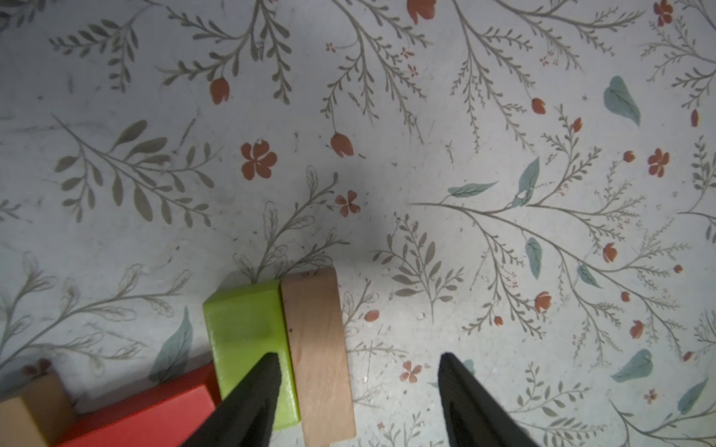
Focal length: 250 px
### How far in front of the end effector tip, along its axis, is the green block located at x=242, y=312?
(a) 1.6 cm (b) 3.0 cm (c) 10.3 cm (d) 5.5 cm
(a)

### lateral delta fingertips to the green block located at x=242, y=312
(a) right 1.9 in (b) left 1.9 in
(b)

